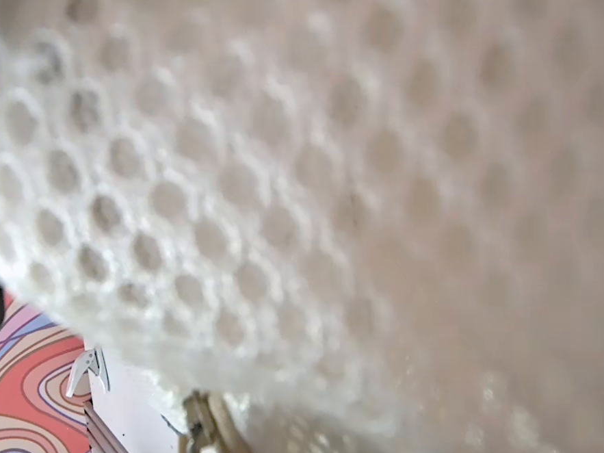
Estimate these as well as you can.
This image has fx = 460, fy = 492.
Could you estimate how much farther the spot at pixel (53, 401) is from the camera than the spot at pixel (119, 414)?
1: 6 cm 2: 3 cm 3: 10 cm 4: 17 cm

3

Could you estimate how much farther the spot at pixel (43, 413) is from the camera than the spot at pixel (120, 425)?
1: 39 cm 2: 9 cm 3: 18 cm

2

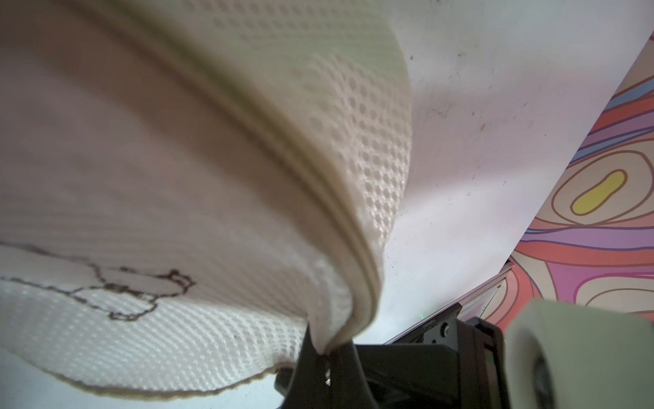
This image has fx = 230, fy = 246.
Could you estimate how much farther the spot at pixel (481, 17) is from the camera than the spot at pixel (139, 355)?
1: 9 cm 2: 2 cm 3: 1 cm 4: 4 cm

4

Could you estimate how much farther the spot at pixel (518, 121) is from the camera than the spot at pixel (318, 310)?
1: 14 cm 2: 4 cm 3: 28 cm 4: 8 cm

1

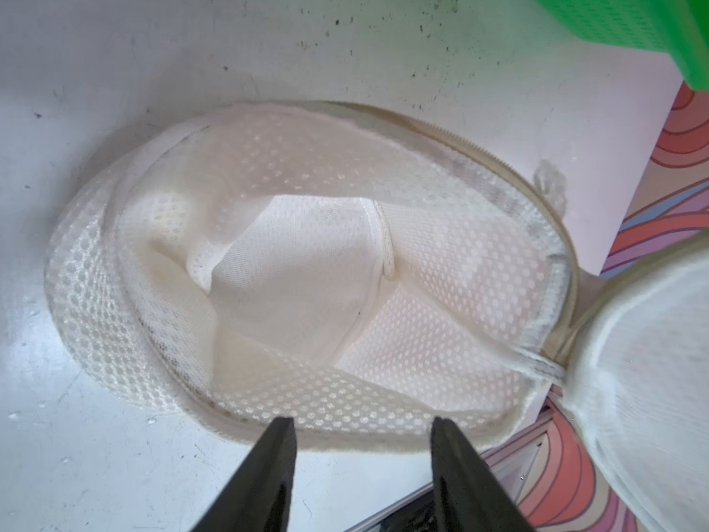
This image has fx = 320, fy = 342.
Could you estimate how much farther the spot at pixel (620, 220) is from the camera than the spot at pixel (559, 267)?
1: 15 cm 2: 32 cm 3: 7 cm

2

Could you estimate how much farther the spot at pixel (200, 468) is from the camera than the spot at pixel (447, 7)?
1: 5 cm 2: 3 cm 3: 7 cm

2

